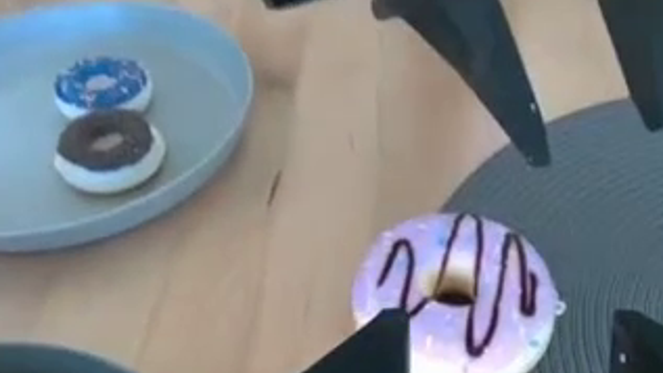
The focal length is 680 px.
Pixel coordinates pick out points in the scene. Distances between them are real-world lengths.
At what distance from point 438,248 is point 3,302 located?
0.617 feet

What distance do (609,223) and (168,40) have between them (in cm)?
28.2

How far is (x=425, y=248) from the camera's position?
279mm

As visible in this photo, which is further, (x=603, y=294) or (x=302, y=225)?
(x=302, y=225)

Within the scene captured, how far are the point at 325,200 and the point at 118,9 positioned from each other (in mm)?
199

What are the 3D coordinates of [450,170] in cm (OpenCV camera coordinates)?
(6.3, -0.8, 35.5)

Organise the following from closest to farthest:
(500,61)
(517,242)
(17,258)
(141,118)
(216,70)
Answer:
(500,61) < (517,242) < (17,258) < (141,118) < (216,70)

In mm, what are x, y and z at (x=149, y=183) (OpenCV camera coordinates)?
(-88, -1, 356)

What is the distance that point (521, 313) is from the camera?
0.823 feet

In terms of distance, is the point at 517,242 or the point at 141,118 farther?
the point at 141,118

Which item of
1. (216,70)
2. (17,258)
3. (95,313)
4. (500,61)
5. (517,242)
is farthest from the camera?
(216,70)

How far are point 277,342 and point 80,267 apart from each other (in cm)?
10.1

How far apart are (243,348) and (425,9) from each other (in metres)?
0.154

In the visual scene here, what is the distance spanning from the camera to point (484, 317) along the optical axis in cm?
25.0

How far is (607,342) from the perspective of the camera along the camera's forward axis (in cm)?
26.9

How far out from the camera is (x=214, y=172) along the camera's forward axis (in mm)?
356

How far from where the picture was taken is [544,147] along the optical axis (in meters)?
0.214

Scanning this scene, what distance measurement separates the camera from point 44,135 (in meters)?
0.392

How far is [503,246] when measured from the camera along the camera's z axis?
0.274 metres

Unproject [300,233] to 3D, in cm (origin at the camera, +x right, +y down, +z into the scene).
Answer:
(-1.4, 2.3, 33.0)

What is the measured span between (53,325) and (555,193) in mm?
237

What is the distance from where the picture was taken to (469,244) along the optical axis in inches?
10.92

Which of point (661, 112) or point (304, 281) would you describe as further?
point (304, 281)
